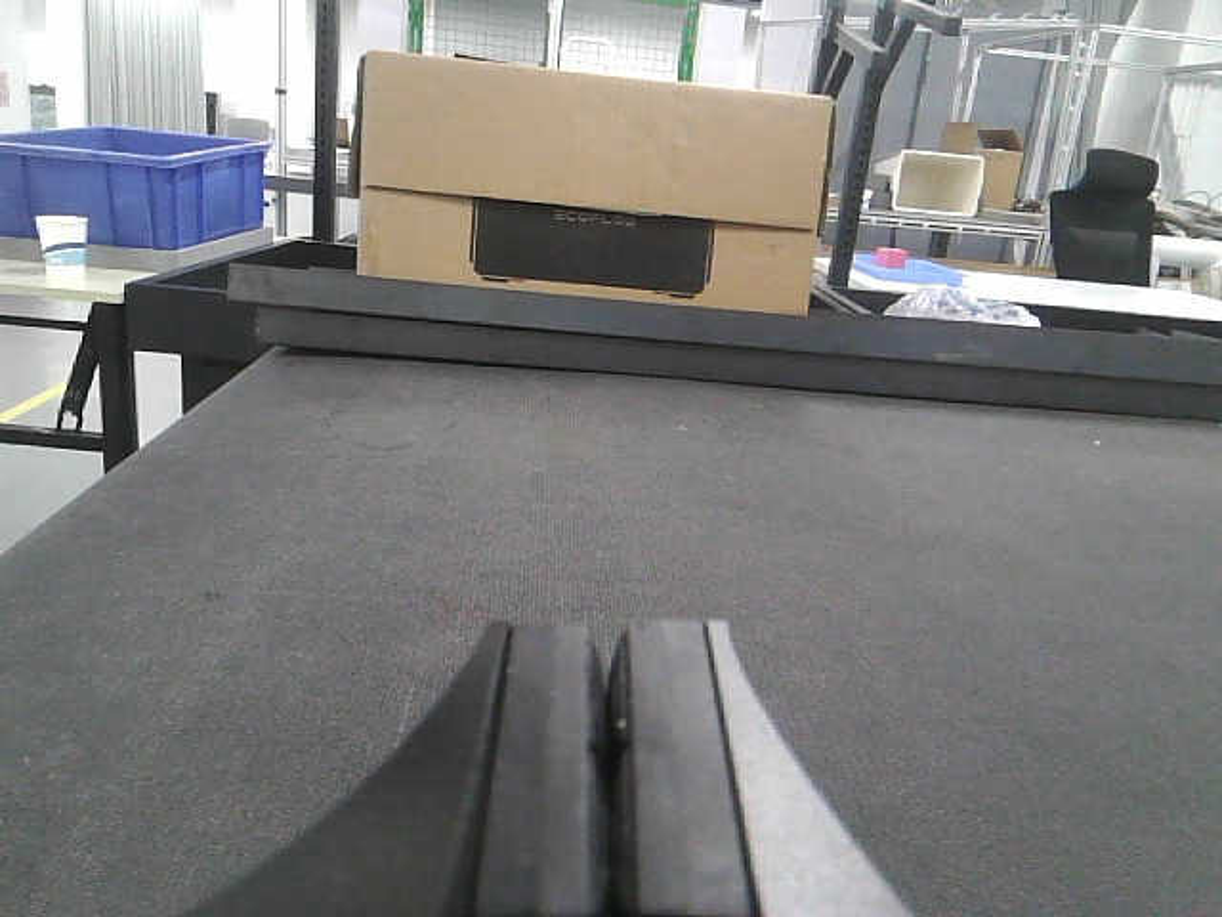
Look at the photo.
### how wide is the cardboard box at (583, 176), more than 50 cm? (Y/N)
N

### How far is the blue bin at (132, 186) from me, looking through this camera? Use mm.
1411 mm

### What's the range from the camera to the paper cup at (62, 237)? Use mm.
1337 mm

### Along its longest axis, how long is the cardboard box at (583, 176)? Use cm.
45.9 cm

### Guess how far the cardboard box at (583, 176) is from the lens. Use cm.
91.3 cm

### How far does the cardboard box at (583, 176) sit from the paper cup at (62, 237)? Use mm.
848 mm

